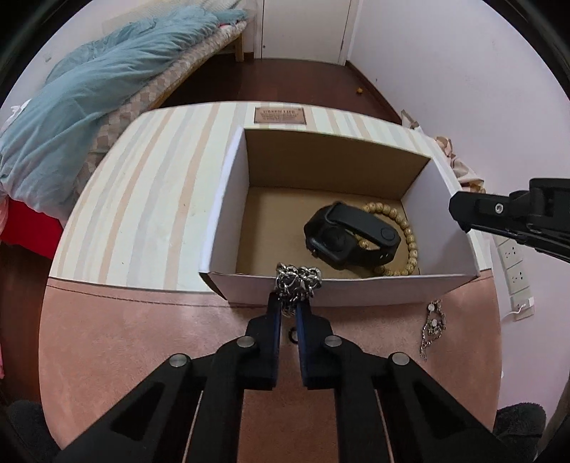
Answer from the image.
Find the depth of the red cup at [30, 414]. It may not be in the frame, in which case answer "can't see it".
can't see it
From this vantage point, how far off is the spot at pixel [294, 326]?
15.8 centimeters
Find the white cardboard box. Give the pixel, then the depth in cm. It may not be in the frame, in which case answer "can't see it".
[221, 213], 11.8 centimeters
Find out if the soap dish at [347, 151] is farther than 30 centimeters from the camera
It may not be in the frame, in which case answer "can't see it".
can't see it
Which of the spot at pixel [183, 278] or the spot at pixel [267, 383] is the shorter distance from the camera?
the spot at pixel [267, 383]
